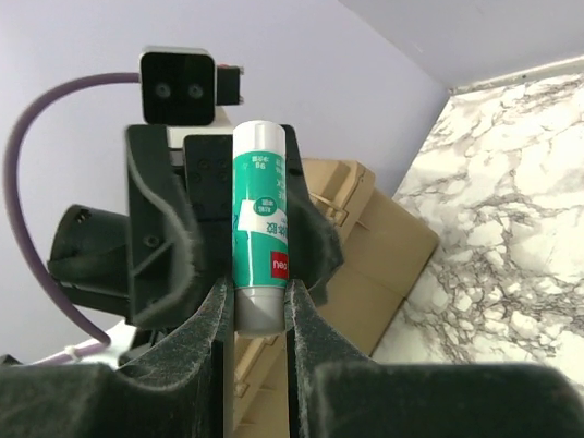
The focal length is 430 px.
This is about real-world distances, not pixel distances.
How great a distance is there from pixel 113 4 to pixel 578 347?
0.782m

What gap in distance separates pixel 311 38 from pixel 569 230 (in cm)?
54.1

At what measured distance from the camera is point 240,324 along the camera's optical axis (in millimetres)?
109

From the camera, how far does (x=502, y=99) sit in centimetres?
68.7

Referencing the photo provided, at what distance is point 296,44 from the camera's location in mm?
784

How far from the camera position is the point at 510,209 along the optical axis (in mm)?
557

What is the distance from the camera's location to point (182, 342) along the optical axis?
3.51 inches

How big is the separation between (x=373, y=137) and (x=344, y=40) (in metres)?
0.189

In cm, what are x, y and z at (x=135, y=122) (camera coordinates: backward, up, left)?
(-72.0, 16.2, 26.4)

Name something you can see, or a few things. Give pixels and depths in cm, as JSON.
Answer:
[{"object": "green-and-white glue stick", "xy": [260, 214], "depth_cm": 14.2}]

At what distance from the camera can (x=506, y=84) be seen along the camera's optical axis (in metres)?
0.705

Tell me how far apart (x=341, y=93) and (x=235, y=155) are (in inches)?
28.02

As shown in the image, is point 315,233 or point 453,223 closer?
point 315,233

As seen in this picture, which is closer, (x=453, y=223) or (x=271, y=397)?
(x=271, y=397)

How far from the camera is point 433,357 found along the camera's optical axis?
538mm

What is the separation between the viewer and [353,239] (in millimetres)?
575

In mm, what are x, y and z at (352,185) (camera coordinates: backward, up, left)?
(-545, 42, -76)
